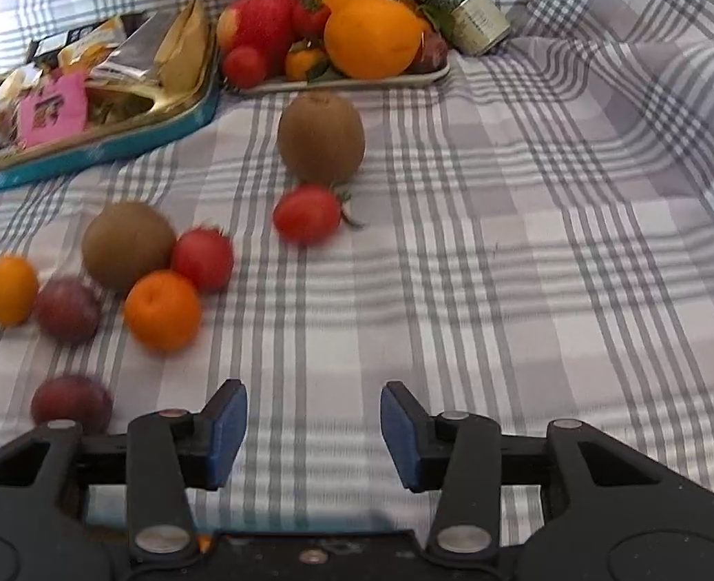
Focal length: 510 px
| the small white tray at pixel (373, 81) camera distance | 38 centimetres |
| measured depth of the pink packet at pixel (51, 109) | 36 centimetres |
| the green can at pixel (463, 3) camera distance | 41 centimetres |
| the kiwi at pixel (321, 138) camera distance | 29 centimetres |
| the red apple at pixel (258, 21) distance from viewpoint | 36 centimetres |
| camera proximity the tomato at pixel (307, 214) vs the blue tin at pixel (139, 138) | the tomato |
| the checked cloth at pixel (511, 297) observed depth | 25 centimetres |
